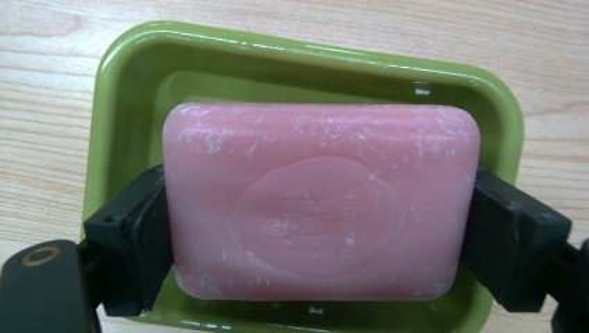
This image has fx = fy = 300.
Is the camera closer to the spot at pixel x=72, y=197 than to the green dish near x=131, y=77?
no
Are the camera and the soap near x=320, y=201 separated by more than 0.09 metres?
no
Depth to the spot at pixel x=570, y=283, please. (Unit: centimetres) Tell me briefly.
The spot at pixel x=570, y=283 is at a depth of 6.1 centimetres.
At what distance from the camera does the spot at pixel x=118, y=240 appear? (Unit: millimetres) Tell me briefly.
In camera coordinates, the spot at pixel x=118, y=240 has a depth of 61 millimetres.
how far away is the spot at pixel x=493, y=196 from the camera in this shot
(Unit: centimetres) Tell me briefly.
The spot at pixel x=493, y=196 is at a depth of 7.3 centimetres.
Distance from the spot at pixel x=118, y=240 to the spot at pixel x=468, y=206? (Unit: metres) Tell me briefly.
distance from the spot at pixel x=468, y=206 to the spot at pixel x=118, y=240 is roughly 0.081 metres
